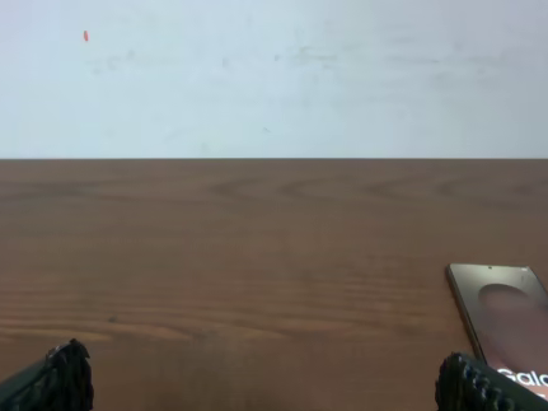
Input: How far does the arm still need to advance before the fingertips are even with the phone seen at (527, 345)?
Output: about 17.4 cm
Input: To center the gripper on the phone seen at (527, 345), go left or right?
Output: right
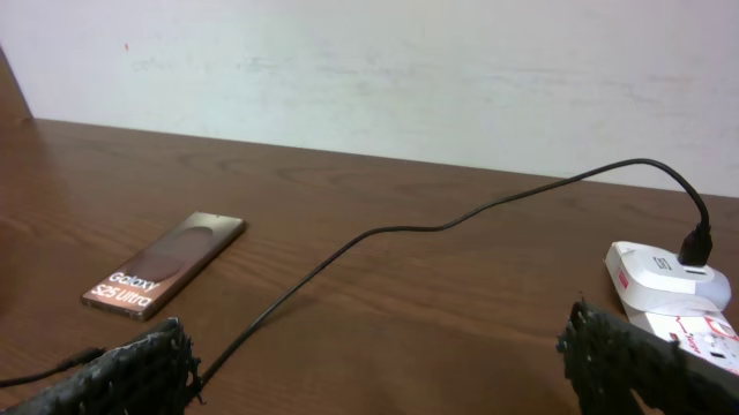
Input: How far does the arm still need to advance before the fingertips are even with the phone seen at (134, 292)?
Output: about 20.4 cm
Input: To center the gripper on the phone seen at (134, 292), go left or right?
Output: left
